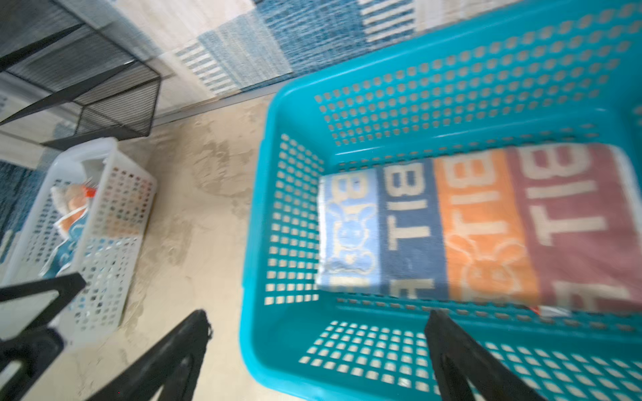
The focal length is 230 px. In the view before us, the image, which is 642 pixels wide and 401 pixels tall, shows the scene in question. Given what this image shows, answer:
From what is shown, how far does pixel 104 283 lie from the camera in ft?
1.25

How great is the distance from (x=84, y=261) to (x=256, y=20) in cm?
44.0

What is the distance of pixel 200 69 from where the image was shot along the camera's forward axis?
1.452 feet

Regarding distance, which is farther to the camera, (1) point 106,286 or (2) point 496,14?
(1) point 106,286

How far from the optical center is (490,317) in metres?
0.20

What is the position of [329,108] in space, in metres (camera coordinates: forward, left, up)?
(0.260, -0.013, 0.096)

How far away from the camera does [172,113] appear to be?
553 millimetres

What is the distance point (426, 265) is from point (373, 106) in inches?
6.51

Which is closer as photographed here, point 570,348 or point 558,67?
point 570,348

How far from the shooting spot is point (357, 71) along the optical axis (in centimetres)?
22.0

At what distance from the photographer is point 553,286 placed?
0.568 ft

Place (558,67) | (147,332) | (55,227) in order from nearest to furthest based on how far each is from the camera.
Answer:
(558,67) < (147,332) < (55,227)

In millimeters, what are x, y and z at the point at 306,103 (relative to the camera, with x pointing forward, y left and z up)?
(254, 13, 99)

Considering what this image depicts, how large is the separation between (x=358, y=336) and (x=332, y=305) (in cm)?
6.5

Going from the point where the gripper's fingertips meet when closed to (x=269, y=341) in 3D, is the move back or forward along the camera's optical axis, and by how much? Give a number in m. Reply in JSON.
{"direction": "forward", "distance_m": 0.101}

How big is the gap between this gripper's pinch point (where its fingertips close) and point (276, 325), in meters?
0.13

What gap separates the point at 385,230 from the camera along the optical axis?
9.33 inches

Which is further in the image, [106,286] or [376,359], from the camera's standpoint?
[106,286]

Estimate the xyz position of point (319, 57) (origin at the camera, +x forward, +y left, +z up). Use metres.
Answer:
(0.392, -0.004, 0.227)

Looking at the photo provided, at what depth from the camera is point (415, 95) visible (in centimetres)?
23.6

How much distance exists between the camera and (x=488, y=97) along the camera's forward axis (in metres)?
0.23

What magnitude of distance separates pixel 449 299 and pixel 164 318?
41.9cm

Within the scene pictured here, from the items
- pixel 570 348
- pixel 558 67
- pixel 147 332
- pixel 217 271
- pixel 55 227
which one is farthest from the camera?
pixel 55 227

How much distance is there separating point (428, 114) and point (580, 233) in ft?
0.52

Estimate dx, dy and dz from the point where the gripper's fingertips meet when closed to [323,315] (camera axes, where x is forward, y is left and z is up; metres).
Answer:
(0.158, -0.007, -0.072)

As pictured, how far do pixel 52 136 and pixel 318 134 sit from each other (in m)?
0.77

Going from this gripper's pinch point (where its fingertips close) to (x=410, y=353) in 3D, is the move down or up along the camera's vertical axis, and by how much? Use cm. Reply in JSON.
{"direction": "down", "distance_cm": 6.1}
